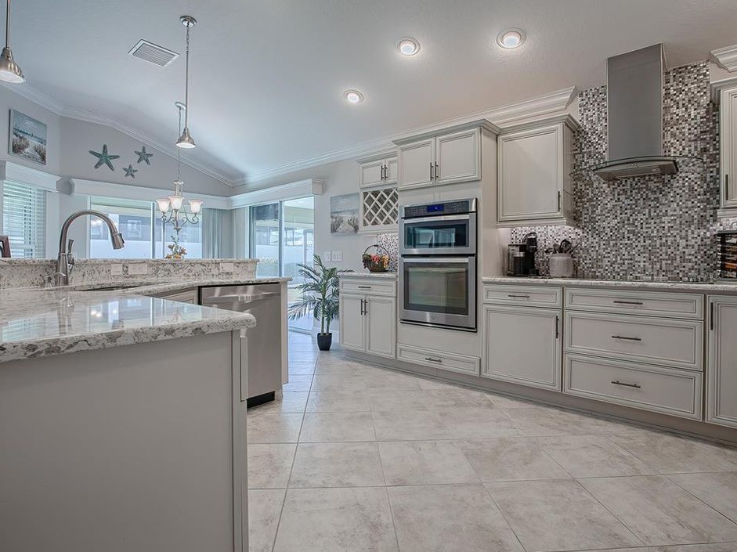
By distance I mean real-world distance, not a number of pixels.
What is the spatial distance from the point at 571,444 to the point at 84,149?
671cm

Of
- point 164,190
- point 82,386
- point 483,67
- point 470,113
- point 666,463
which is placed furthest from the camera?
point 164,190

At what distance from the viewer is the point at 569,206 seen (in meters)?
3.35

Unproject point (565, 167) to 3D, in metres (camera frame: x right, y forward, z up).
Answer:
(1.56, 3.25, 0.86)

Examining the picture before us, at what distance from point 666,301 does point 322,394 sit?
2439 millimetres

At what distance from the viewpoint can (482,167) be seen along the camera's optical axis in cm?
337

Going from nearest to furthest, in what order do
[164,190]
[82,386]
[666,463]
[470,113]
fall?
1. [82,386]
2. [666,463]
3. [470,113]
4. [164,190]

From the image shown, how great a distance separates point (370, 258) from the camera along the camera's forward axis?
4.41 metres

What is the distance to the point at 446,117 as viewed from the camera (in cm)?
420

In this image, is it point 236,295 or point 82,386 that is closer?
point 82,386

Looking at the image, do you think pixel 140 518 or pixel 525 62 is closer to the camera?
pixel 140 518

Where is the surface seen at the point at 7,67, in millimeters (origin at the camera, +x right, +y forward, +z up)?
(-1684, 1911, 971)

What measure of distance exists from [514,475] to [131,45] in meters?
4.87

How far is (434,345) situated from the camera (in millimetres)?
3626

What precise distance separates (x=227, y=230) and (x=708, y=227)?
259 inches

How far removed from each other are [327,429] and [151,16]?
3746mm

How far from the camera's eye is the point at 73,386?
0.73m

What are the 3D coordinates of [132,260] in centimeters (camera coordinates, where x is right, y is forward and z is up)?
(-167, 290, 11)

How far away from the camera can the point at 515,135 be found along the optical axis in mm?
3421

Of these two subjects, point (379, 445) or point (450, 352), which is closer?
point (379, 445)

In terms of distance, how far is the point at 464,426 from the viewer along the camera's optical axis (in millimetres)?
2630

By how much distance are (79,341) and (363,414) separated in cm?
232

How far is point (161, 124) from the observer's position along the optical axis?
19.1 feet
